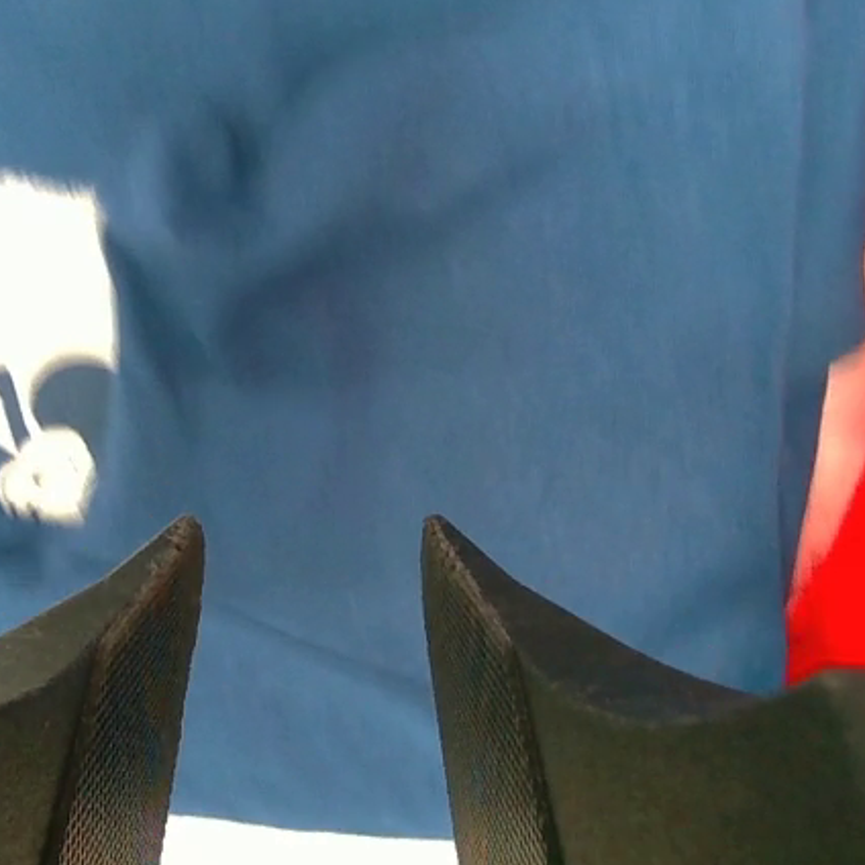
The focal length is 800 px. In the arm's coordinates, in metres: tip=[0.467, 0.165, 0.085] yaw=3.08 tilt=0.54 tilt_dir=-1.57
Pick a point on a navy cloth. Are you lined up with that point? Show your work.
Navy cloth: pixel (486, 227)
Going straight down, the gripper lands at: (322, 417)
Error right in the image: about 0.040 m
Error up in the image: about 0.050 m
Image right, in the arm's axes = (cos(yaw), sin(yaw)) = (cos(3.08), sin(3.08)) = (-0.998, 0.062)
Image up, in the arm's axes = (-sin(yaw), cos(yaw)) = (-0.062, -0.998)
Move = error right * image right + error up * image up = 0.040 * (-0.998, 0.062) + 0.050 * (-0.062, -0.998) = (-0.043, -0.047) m
New position = tip + move = (0.467, 0.165) + (-0.043, -0.047) = (0.424, 0.118) m
Length of the move = sqrt((-0.043)^2 + (-0.047)^2) = 0.064 m
Lined up (within 0.02 m)? 0.064 >= 0.02, so no
